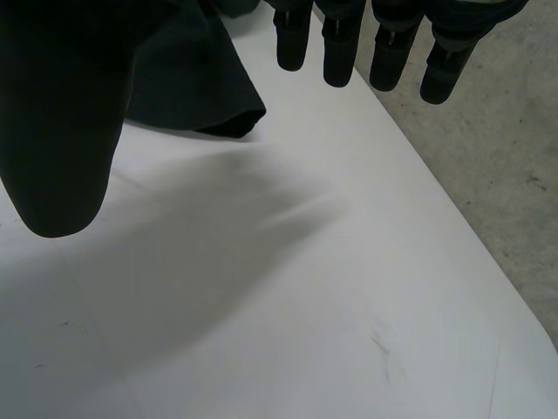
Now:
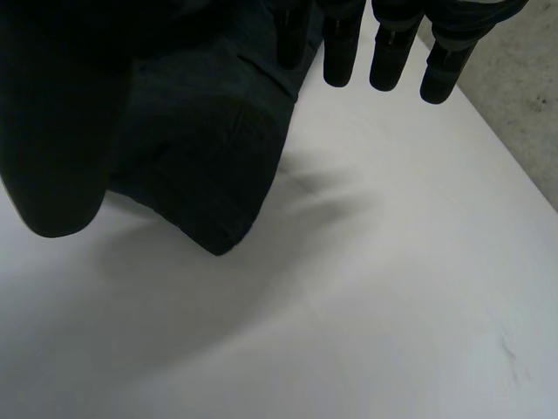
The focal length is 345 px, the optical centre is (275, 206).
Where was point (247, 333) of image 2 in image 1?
out of view
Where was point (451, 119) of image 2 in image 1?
[343, 100]
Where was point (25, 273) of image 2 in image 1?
out of view
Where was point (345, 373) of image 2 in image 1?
out of view
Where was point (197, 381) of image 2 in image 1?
out of view
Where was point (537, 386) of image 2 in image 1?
[410, 379]
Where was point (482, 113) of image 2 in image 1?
[378, 95]
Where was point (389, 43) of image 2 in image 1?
on the gripper
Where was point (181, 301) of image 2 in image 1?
out of view
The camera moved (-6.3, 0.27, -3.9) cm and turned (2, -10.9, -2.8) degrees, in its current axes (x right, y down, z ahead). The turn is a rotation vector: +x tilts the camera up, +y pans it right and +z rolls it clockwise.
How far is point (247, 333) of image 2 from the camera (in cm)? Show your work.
Match in image 1: out of view, so can't triangulate
Estimated depth ≈ 16.1 cm
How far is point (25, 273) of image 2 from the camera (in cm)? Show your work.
Match in image 1: out of view, so can't triangulate
Estimated depth ≈ 13.1 cm
